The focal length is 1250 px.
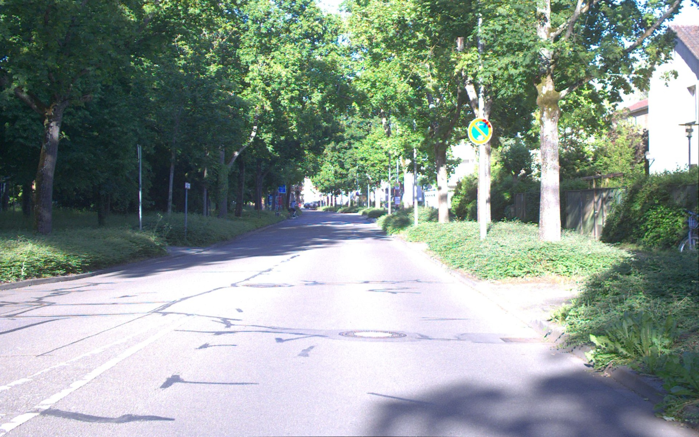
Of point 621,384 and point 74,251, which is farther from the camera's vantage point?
point 74,251

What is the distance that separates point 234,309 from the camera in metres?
17.1

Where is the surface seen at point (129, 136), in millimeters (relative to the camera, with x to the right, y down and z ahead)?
(-8582, -3032, 49062)

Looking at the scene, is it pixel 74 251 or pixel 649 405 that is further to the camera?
pixel 74 251

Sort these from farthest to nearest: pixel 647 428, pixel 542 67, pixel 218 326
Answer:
1. pixel 542 67
2. pixel 218 326
3. pixel 647 428

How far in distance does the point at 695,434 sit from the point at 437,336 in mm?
6145

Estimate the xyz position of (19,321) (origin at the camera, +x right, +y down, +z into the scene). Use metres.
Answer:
(-4.16, 1.35, 15.84)

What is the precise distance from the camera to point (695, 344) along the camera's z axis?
1100cm

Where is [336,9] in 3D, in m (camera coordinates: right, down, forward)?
(-0.61, -12.03, 73.80)

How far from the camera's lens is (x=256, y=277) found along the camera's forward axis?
24.6 m

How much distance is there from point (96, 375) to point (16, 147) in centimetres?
4091

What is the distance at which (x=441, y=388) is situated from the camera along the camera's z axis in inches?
407

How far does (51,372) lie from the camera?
1067 centimetres

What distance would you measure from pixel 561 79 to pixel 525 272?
404cm

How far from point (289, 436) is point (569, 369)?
440 cm

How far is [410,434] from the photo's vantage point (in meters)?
8.26

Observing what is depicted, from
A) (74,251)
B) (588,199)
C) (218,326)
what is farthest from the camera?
(588,199)

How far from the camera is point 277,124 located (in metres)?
68.5

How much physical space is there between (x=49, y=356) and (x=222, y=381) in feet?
7.71

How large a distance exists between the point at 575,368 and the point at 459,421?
3.29 m

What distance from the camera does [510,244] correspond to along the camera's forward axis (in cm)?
2426

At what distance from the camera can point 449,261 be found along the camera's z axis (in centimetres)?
3106
